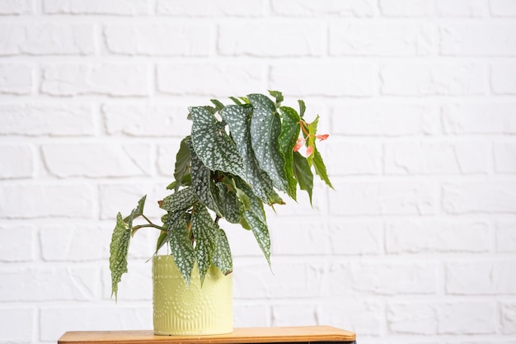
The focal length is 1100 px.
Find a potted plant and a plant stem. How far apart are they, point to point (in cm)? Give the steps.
Potted plant: pixel (215, 193), depth ≈ 170.0 cm
Plant stem: pixel (149, 225), depth ≈ 175.3 cm
Gap in the image plane ≈ 11.9 cm
Depth gap = 175.3 - 170.0 = 5.3 cm
Distance = sqrt(gap in the image plane^2 + depth gap^2) = sqrt(11.9^2 + 5.3^2) = 13.0 cm
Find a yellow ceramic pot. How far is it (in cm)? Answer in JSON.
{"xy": [190, 300], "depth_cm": 171.9}
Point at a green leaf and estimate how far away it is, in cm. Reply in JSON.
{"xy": [247, 153], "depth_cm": 164.6}
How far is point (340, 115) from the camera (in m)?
2.21
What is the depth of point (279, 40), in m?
2.22
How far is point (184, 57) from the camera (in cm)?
220.1
